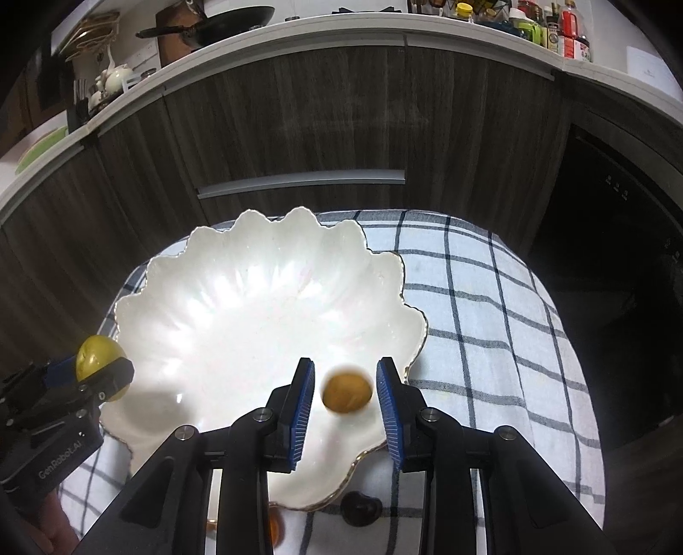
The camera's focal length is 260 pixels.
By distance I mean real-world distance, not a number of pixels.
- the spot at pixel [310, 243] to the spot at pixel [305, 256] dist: 15mm
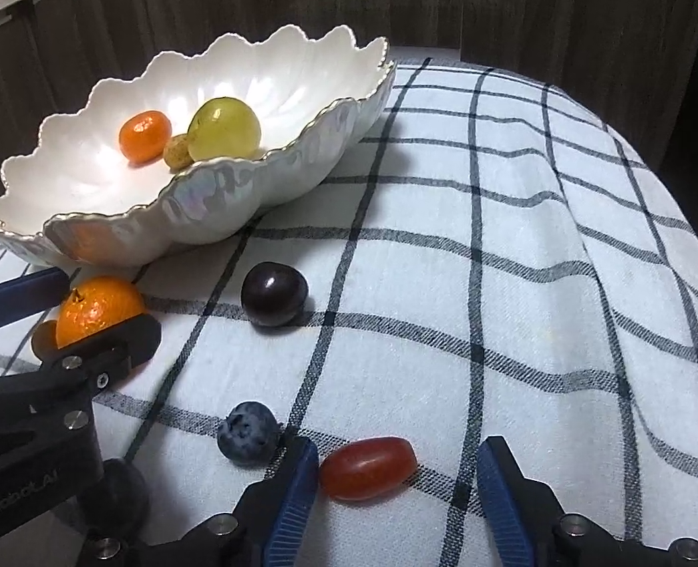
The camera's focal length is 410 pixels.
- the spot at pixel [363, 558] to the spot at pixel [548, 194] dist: 185mm
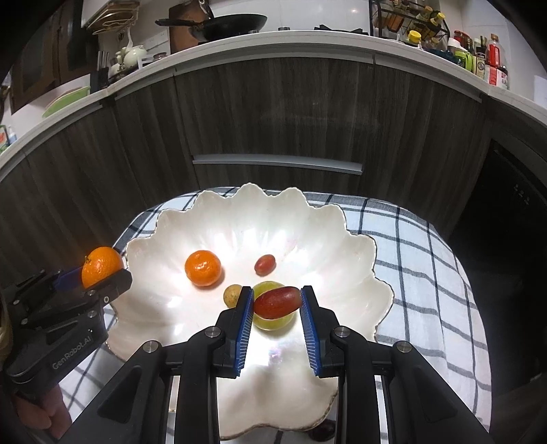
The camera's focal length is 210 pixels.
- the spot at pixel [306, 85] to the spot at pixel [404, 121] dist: 284mm
